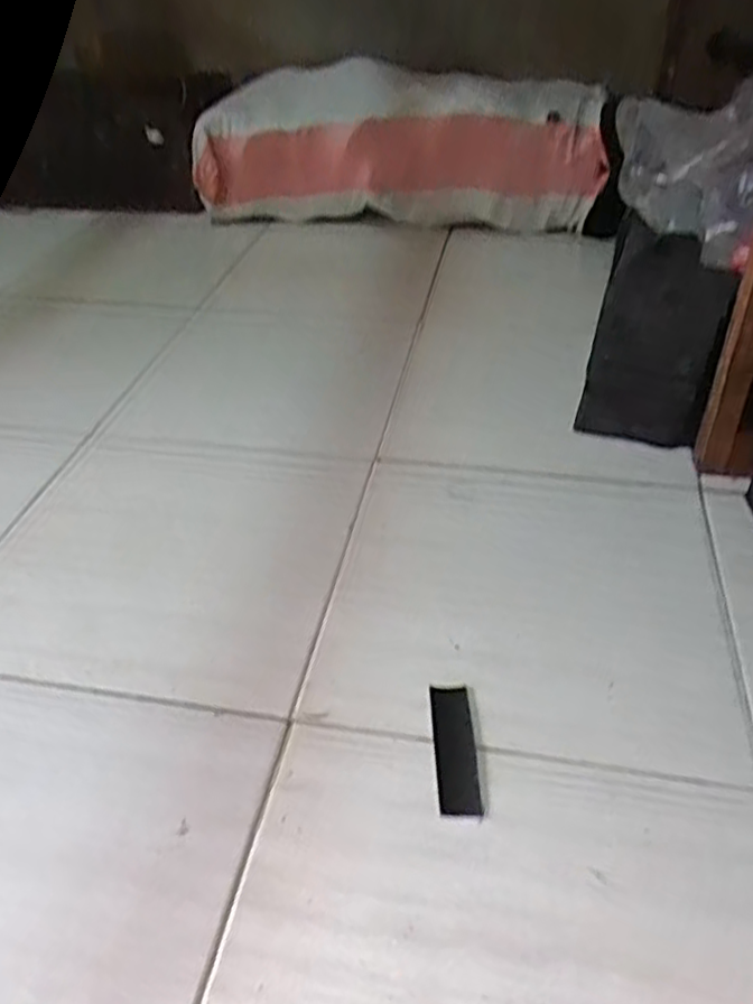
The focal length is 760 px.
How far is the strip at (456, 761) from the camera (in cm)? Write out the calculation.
Edge pixels: (448, 687), (463, 817)
Actual span ~ 11.3 cm
Span in pixels = sqrt((463 - 448)**2 + (817 - 687)**2) = 131 px
Depth = focal length * actual span / span in pixels = 760 * 11.3 / 131 = 65.6 cm
